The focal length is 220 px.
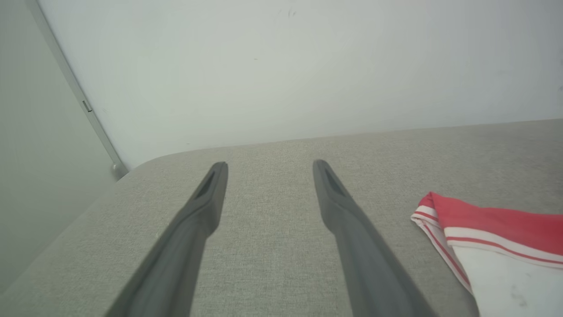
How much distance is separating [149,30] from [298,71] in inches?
15.83

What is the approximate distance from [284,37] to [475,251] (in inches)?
21.32

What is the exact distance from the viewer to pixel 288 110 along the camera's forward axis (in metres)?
0.625

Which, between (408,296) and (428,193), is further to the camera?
(428,193)

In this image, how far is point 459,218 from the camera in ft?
0.679

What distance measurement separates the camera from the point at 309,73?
1.885ft

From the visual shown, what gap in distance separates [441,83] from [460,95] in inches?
2.77

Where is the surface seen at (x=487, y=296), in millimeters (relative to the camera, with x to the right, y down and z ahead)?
(159, 113, 156)

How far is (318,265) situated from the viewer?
0.211 meters

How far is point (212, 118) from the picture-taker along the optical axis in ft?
2.149

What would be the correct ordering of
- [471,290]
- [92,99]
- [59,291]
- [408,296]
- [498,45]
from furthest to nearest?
[92,99]
[498,45]
[59,291]
[471,290]
[408,296]

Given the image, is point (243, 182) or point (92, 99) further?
point (92, 99)

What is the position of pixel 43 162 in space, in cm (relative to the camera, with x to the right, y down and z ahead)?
(-62.3, 3.0, 52.7)

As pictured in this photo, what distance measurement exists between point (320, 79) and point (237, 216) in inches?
17.38

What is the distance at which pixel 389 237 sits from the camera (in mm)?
226

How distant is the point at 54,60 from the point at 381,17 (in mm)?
872

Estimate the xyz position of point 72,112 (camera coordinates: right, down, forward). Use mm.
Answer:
(-617, -116, 605)

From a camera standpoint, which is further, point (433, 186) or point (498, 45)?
point (498, 45)

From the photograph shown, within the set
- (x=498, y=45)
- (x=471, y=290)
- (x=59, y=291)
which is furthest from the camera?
(x=498, y=45)

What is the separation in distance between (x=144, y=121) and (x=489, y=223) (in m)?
0.813

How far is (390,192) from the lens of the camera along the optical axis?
282mm

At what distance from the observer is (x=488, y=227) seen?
0.195 m

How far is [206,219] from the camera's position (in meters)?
0.080
